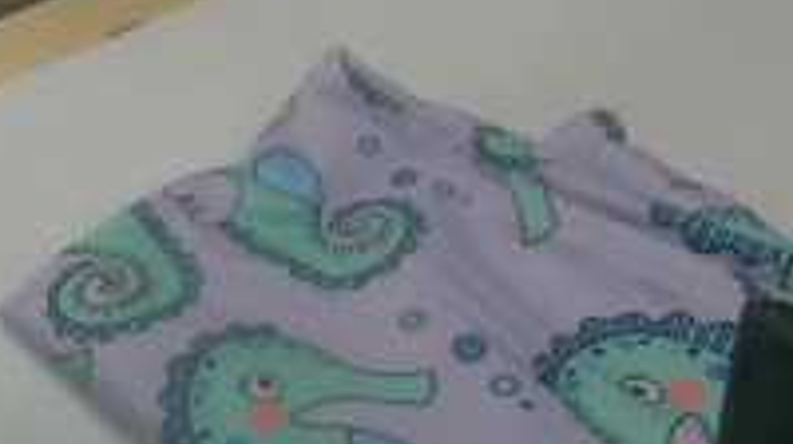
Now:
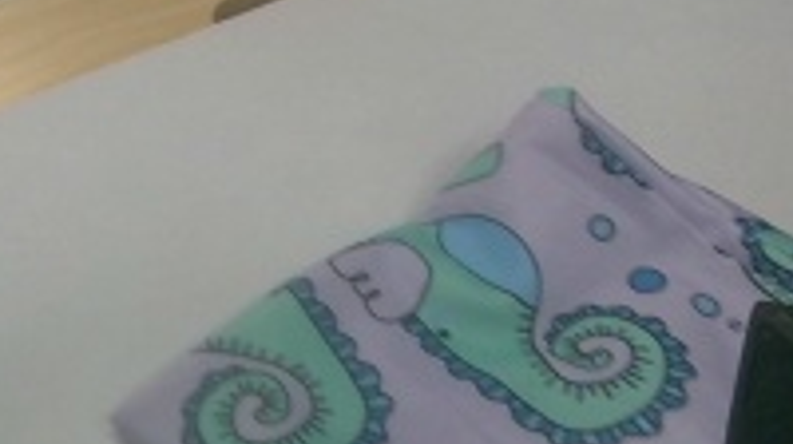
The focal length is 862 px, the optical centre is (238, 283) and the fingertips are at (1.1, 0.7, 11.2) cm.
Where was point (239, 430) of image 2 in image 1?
[86, 300]
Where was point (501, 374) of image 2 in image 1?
[288, 249]
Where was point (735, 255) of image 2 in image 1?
[467, 152]
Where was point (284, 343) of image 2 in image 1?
[123, 243]
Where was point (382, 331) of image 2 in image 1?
[201, 231]
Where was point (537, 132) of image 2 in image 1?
[319, 82]
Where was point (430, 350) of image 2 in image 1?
[236, 241]
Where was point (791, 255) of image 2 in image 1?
[506, 146]
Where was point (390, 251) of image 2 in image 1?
[212, 180]
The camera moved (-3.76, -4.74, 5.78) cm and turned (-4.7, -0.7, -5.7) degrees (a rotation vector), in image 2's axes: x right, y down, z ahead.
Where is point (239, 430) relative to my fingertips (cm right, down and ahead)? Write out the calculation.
In image 1: (86, 300)
Lens distortion: small
With the camera's turn undone = (86, 300) rotated by (4.7, 0.7, 5.7) degrees = (99, 215)
Parallax in y = 215 - 430 = -215 px
Pixels from centre = 215 - 283 = -68 px
Depth = (focal length * move down - pixels from centre * move ahead) / parallax = (862 * (-4.74) - (-68) * 5.78) / (-215) = (-4085.88 - (-393.04)) / (-215) = -3692.84 / (-215) = 17.2 cm
Right of the camera = (x - centre x) * depth / focal length = (239 - 238) * 17.2 / 862 = 0.0 cm
Down from the camera = (y - centre y) * depth / focal length = (430 - 283) * 17.2 / 862 = 2.9 cm
From the fingertips = (right, down, depth) - fingertips = (0.0, 2.9, 17.2) - (1.1, 0.7, 11.2) = (-1.1, 2.2, 6.0) cm
If I closed now, would that point be between the fingertips? no
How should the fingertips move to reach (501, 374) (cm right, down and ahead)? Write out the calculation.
In image 1: (288, 249)
Lens distortion: small
With the camera's turn undone = (288, 249) rotated by (4.7, 0.7, 5.7) degrees = (306, 184)
Parallax in x = 306 - 501 = -195 px
Pixels from centre = 306 - 238 = 68 px
Depth = (focal length * move right - pixels from centre * move ahead) / parallax = (862 * (-3.76) - 68 * 5.78) / (-195) = (-3241.12 - 393.04) / (-195) = -3634.16 / (-195) = 18.6 cm
Right of the camera = (x - centre x) * depth / focal length = (501 - 238) * 18.6 / 862 = 5.7 cm
Down from the camera = (y - centre y) * depth / focal length = (374 - 283) * 18.6 / 862 = 2.0 cm
From the fingertips = (right, down, depth) - fingertips = (5.7, 2.0, 18.6) - (1.1, 0.7, 11.2) = (4.6, 1.3, 7.4) cm
If I closed now, would that point be between the fingertips? no
